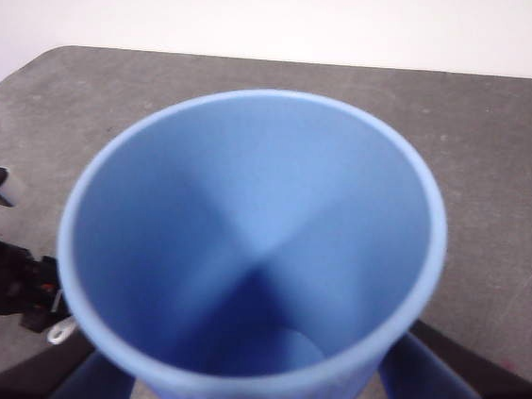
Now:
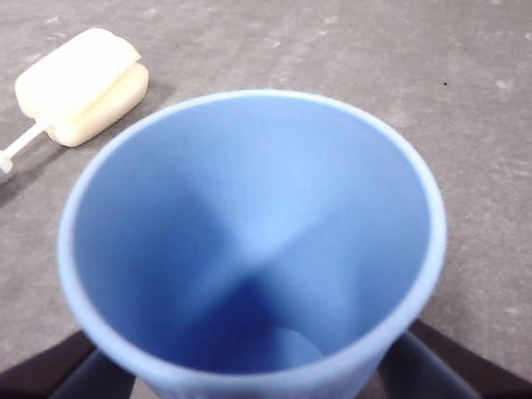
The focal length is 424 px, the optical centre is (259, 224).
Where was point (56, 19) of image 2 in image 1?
hidden
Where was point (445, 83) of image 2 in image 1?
hidden
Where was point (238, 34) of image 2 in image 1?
hidden
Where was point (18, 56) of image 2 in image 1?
hidden
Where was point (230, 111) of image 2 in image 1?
moved
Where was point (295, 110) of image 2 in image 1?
moved
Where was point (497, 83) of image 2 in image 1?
hidden
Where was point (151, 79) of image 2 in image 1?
hidden
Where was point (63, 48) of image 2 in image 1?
hidden
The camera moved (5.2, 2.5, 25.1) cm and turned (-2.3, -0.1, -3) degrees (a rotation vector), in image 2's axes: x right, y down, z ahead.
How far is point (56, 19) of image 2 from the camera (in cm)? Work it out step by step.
Same point in image 1: hidden, so can't triangulate
Depth by eye ≈ 43.1 cm
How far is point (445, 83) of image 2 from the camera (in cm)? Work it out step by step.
Same point in image 1: hidden, so can't triangulate
Depth by eye ≈ 31.0 cm
